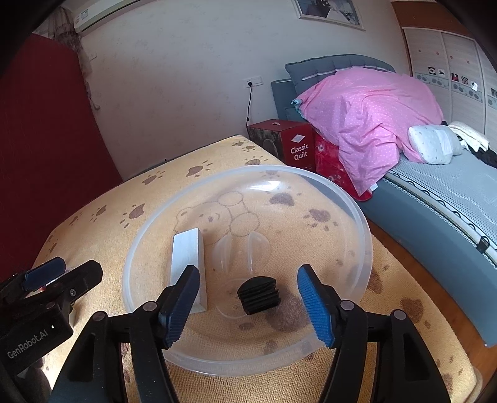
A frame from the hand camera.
[request] the depth at the black ribbed cap in millimeters? No need to be exact. Tell me briefly.
[reply] About 126 mm from the camera.
[request] Tell me: the pink quilt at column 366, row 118 or the red box, which is nearer the camera? Tell me briefly.
[reply] The closer one is the pink quilt.
[request] How about the black ribbed cap, does it exceed 40 mm across? Write 1 for yes and 0 for no.
[reply] 0
[request] For this image, determine the depth of the white block. I need it in millimeters. No need to be exact. Tell me briefly.
[reply] Estimated at 171 mm.
